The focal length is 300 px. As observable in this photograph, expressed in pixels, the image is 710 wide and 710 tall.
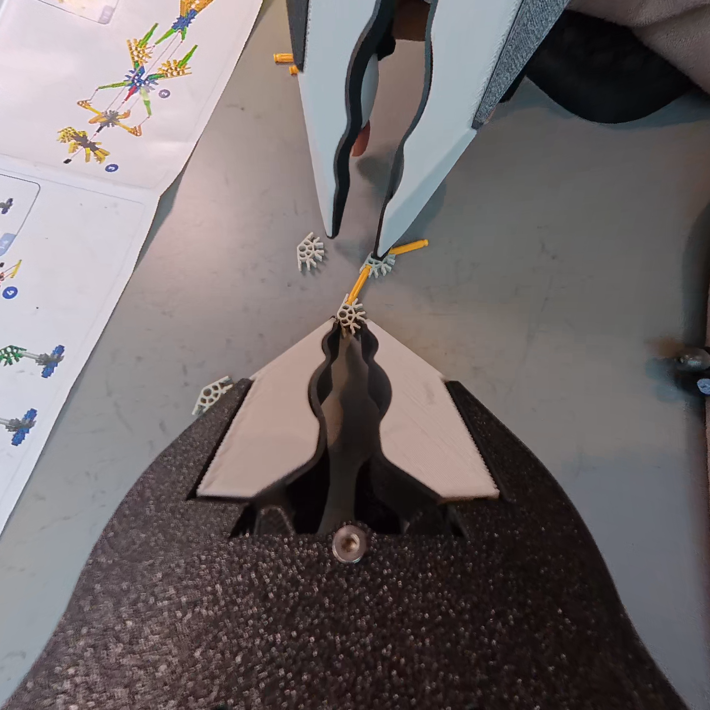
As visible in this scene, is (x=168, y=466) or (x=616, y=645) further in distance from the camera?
(x=168, y=466)

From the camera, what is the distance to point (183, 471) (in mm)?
68

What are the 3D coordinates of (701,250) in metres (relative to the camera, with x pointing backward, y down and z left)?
(-0.175, -0.061, -0.203)

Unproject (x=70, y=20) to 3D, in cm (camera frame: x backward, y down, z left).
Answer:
(-19.0, -21.3, 18.1)

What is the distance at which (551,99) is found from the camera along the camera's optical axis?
0.652 ft

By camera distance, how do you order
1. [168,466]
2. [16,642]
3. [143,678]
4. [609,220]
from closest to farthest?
[143,678], [168,466], [16,642], [609,220]

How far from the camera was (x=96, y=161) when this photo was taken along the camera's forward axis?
171mm

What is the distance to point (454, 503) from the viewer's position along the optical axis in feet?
0.207

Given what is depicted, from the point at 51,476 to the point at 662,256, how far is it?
1.097 ft

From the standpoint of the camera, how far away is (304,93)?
119 millimetres

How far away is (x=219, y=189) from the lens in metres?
0.171

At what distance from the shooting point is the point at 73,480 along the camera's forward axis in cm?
13.2

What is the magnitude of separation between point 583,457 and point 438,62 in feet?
0.576

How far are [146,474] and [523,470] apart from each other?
3.42 inches

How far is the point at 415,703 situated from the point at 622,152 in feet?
0.928

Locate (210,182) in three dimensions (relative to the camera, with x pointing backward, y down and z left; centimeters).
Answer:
(-17.2, -10.0, 8.3)

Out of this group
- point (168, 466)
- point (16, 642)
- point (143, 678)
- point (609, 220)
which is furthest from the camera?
point (609, 220)

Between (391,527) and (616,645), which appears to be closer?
(616,645)

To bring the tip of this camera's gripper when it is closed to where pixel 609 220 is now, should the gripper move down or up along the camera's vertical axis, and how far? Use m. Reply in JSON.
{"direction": "up", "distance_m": 0.066}

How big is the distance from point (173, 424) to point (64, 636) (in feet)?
0.346

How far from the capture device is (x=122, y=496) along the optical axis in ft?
0.431

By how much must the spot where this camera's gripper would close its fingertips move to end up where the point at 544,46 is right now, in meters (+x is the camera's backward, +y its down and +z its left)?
(-0.036, -0.181, -0.120)

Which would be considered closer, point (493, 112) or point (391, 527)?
point (391, 527)

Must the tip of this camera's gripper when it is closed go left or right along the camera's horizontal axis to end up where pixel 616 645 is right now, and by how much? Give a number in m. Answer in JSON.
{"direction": "right", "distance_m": 0.039}

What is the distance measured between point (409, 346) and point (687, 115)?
0.254m

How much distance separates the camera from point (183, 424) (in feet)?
0.459

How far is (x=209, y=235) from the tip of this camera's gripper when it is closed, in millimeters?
96
